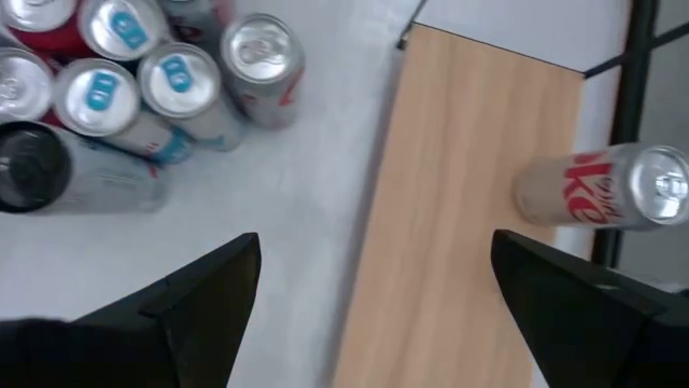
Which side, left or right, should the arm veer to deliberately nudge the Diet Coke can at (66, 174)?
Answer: left
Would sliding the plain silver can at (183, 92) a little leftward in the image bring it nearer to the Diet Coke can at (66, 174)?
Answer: yes
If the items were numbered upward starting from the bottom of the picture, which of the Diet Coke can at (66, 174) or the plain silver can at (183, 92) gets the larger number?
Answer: the plain silver can
